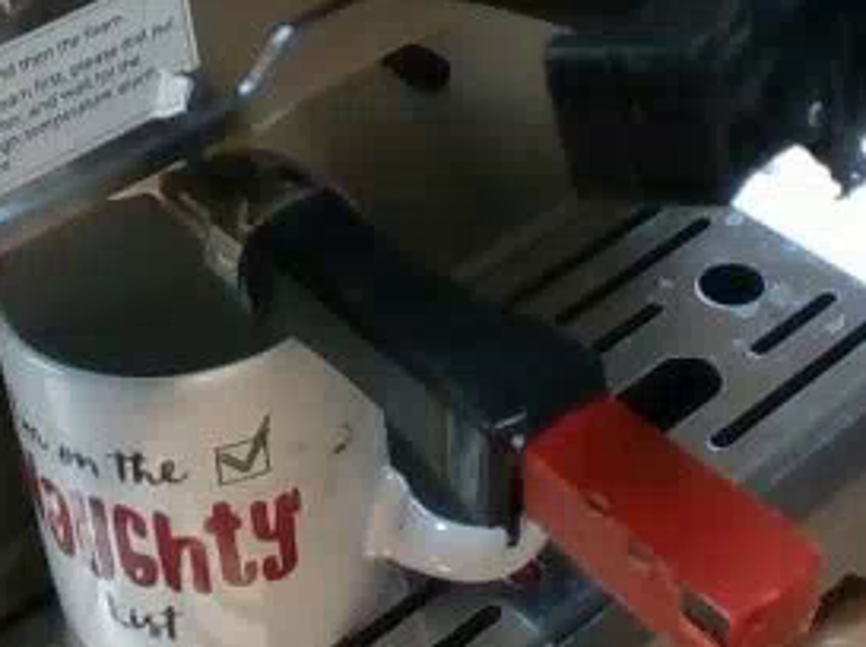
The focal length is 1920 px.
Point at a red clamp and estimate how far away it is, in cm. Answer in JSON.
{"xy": [712, 569], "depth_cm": 27.8}
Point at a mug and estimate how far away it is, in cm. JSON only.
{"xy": [226, 505], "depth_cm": 40.3}
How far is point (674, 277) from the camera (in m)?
0.547
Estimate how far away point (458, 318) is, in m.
0.319
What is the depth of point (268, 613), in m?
0.427
